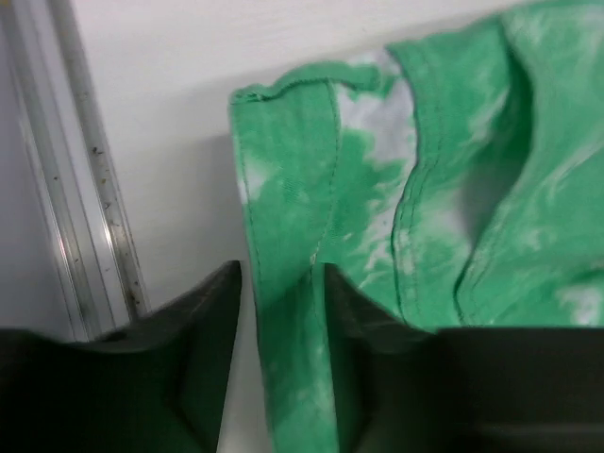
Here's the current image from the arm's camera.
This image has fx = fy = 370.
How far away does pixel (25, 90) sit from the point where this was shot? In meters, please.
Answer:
I'd estimate 0.196 meters.
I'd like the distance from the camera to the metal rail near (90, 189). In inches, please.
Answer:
7.9 inches or so.
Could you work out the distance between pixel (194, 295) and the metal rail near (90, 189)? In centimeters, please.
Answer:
roughly 13.3 centimeters
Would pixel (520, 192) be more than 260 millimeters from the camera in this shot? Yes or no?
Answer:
no
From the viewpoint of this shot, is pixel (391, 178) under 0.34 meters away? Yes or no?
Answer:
yes
